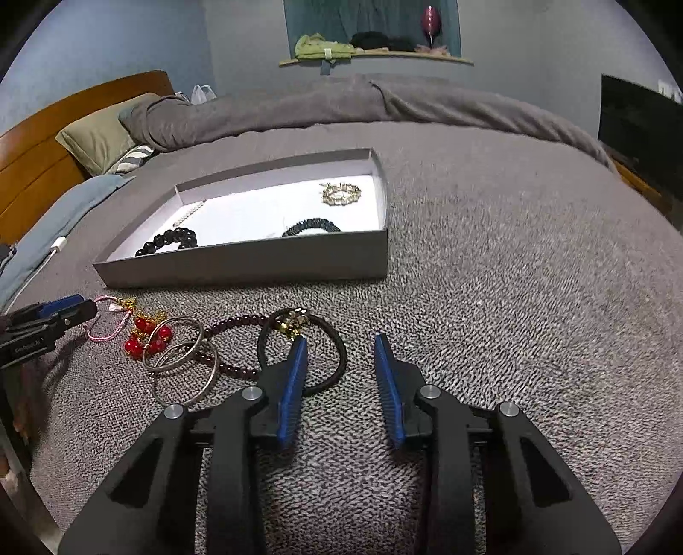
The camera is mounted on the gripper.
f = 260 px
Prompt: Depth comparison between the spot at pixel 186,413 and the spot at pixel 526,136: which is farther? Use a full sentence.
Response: In terms of distance to the camera, between the spot at pixel 186,413 and the spot at pixel 526,136 the larger belongs to the spot at pixel 526,136.

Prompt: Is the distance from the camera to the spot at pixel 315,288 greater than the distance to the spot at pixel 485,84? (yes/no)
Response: No.

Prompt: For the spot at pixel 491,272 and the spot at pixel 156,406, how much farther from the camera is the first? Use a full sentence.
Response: The spot at pixel 491,272 is more remote from the camera than the spot at pixel 156,406 by 0.047 meters.

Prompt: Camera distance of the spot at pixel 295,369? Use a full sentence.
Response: The distance from the camera to the spot at pixel 295,369 comes out to 0.095 meters.

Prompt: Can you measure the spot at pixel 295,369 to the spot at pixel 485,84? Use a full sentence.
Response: The direct distance between the spot at pixel 295,369 and the spot at pixel 485,84 works out to 2.543 meters.

